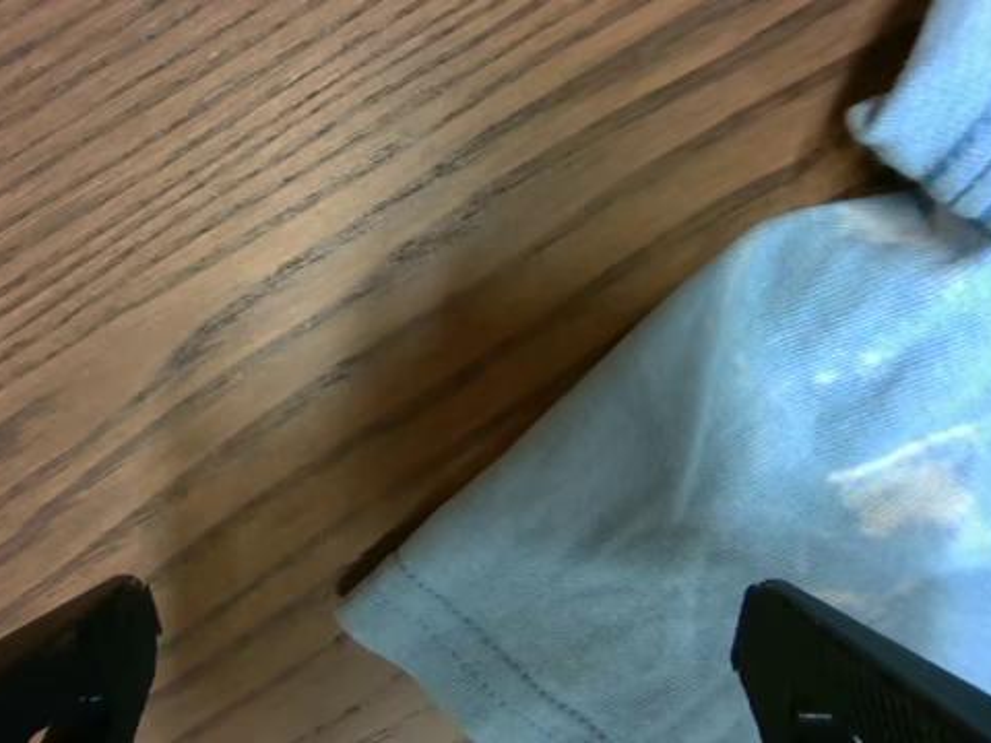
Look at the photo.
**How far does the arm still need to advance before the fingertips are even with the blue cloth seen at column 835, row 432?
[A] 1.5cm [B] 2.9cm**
[B] 2.9cm

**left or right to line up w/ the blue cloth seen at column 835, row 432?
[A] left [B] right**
[B] right

